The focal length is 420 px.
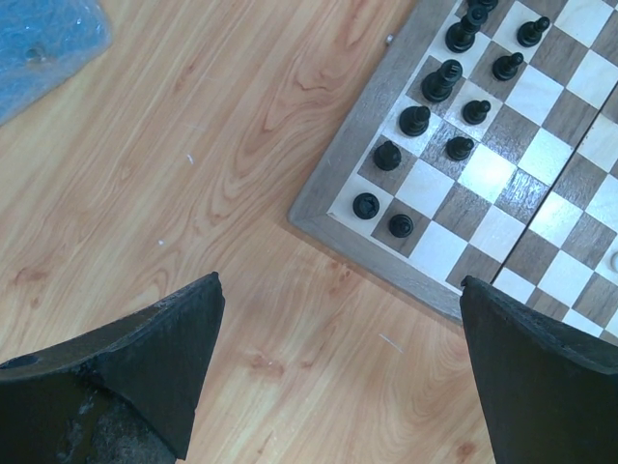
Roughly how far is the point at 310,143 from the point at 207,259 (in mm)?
113

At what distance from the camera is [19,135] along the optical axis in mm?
313

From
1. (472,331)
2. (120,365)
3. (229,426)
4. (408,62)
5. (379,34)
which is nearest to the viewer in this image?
(120,365)

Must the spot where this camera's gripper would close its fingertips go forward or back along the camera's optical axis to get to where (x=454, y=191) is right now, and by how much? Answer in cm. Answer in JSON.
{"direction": "forward", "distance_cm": 12.6}

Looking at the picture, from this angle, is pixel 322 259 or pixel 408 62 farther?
pixel 322 259

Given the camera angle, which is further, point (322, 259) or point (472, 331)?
point (322, 259)

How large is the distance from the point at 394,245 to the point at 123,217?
0.195 metres

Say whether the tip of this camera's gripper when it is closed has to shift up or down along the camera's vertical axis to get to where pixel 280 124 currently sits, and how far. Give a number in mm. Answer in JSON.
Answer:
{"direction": "up", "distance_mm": 96}

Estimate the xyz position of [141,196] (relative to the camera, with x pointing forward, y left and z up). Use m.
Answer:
(0.311, 0.120, 0.025)

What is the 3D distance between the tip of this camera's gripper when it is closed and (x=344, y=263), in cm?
15.9

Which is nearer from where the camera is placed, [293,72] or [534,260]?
[534,260]

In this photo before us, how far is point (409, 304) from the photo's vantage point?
306 millimetres

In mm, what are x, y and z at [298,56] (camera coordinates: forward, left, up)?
(300, 7, 125)

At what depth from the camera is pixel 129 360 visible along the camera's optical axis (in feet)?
0.286

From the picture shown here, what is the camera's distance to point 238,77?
0.303 meters

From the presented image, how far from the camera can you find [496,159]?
0.272 m

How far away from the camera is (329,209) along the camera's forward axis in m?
0.280

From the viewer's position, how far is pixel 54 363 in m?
0.076

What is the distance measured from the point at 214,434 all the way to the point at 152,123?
23.4 centimetres

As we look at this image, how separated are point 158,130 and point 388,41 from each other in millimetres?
175

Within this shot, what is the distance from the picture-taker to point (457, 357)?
0.307m

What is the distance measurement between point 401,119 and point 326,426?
0.231m

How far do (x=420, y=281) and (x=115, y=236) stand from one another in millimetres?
220

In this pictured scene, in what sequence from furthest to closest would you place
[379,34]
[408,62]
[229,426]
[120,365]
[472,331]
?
1. [229,426]
2. [379,34]
3. [408,62]
4. [472,331]
5. [120,365]

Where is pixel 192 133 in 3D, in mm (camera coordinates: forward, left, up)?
(307, 82, 70)

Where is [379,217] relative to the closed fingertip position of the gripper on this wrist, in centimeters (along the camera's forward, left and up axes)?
(13.0, -3.6, 2.9)

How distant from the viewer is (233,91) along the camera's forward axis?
0.303m
